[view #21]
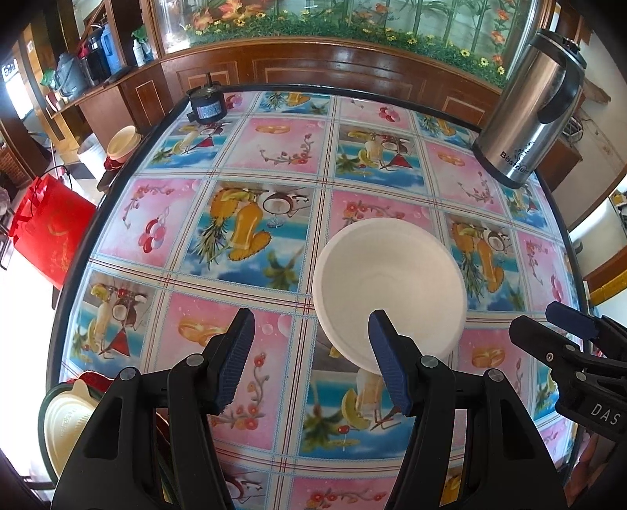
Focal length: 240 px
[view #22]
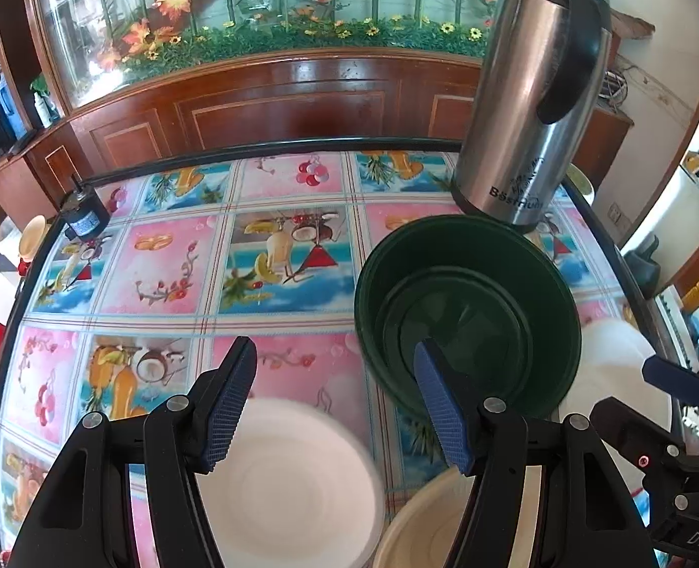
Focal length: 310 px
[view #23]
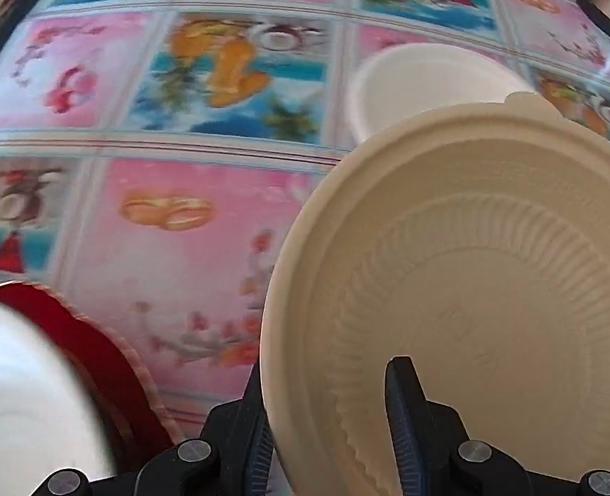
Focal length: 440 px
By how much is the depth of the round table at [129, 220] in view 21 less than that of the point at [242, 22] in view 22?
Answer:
43.5cm
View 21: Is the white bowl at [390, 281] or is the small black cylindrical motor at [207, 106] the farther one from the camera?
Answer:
the small black cylindrical motor
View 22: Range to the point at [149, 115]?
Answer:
79.6cm
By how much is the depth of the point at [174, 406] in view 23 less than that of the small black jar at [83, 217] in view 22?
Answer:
8.2cm
